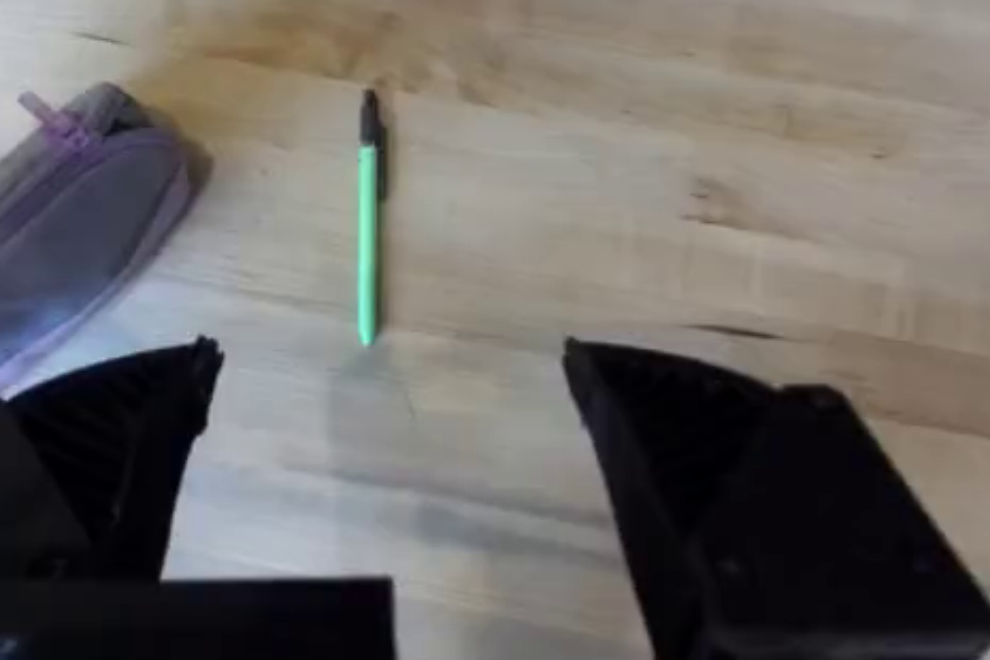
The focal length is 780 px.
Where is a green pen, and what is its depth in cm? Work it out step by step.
Location: (369, 224)
Opposite edges: (369, 343), (373, 90)
Size in the image = √((373 − 369)² + (343 − 90)²) = 253 px
Physical size ≈ 14.7 cm
Depth = focal length × physical size ÷ size in the image = 780 × 14.7 ÷ 253 = 45.3 cm
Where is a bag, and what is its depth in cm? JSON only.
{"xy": [37, 243], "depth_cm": 36.5}
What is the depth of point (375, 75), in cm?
45.7
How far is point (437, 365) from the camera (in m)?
0.44
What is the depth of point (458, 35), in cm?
45.8
